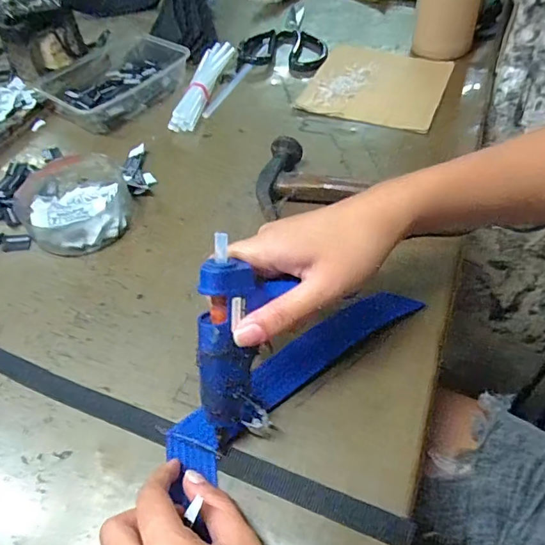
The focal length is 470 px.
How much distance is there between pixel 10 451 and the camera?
317 mm

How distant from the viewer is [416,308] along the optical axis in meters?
0.368

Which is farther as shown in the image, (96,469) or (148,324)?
(148,324)

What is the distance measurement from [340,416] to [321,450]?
2.8cm

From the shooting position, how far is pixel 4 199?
0.479 m

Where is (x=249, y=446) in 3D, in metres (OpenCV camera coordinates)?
(-0.015, 0.113, 0.309)

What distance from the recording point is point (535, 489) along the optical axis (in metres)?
0.402

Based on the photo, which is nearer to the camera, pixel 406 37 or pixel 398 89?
pixel 398 89

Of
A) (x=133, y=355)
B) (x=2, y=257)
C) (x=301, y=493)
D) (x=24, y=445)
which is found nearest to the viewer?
(x=301, y=493)

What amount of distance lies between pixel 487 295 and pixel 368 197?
553 mm

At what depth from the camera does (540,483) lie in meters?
0.406

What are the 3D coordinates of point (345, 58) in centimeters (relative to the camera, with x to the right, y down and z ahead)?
(9.6, -28.1, 62.3)

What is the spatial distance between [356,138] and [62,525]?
0.442 metres

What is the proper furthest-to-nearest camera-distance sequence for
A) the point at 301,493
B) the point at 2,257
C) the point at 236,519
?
the point at 2,257 > the point at 301,493 > the point at 236,519

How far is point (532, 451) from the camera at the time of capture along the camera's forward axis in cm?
43.1

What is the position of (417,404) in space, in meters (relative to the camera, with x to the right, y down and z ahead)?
(0.100, 0.091, 0.327)

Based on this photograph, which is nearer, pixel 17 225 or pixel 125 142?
pixel 17 225

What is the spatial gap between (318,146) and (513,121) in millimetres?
269

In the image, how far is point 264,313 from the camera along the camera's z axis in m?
0.268

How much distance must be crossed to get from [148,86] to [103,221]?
0.245m

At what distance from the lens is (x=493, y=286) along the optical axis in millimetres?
736

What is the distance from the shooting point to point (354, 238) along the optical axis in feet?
0.890

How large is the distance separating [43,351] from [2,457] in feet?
0.264
